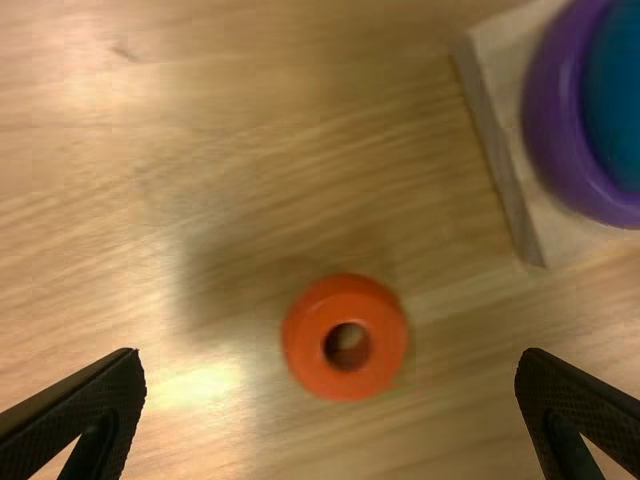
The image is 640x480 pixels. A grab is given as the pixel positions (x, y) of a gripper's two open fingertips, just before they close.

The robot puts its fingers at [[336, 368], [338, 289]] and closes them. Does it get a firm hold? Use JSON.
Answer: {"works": false, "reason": "too_narrow"}

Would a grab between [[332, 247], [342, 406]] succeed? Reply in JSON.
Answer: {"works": true}

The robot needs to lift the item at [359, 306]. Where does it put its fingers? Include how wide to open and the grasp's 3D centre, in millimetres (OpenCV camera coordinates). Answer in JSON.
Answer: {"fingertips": [[257, 363], [426, 291]], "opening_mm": 66, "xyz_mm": [7, 32, 141]}

